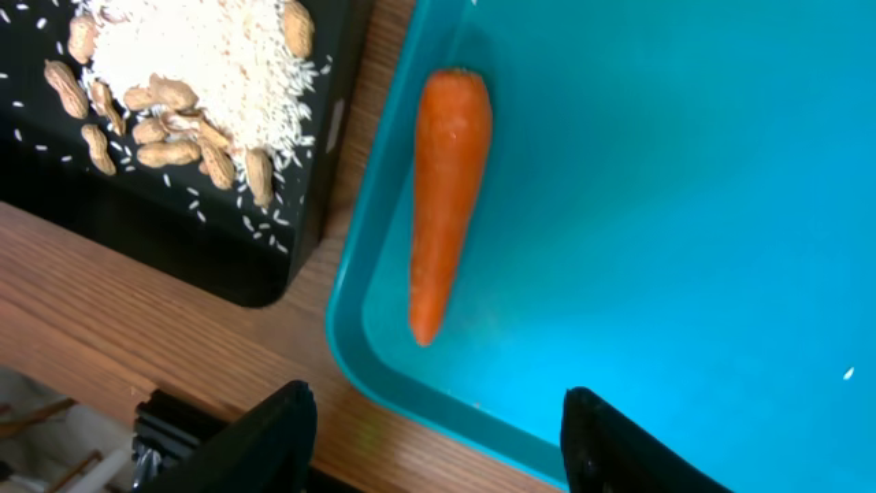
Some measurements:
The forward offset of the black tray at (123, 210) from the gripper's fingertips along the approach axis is 16 cm.
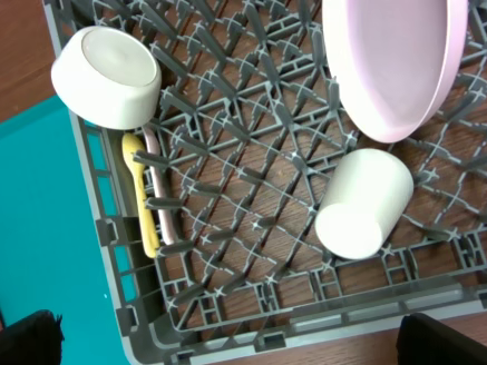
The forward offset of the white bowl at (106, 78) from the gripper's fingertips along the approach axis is 30 cm.
